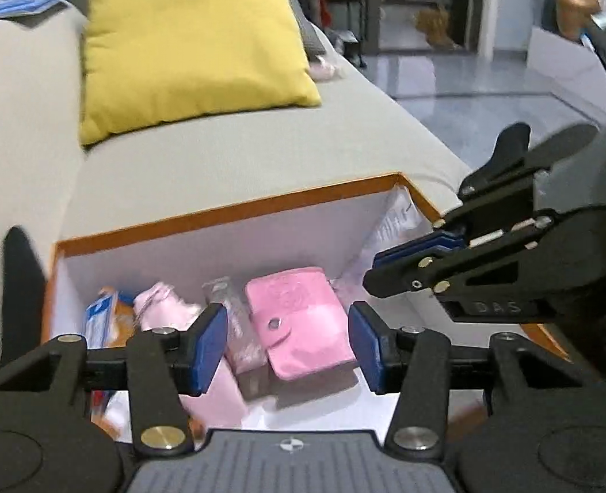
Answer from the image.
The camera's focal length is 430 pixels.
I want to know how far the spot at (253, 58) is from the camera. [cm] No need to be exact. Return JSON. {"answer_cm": 70}
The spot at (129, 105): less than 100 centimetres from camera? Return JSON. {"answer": true}
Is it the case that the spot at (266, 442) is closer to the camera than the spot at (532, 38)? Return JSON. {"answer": true}
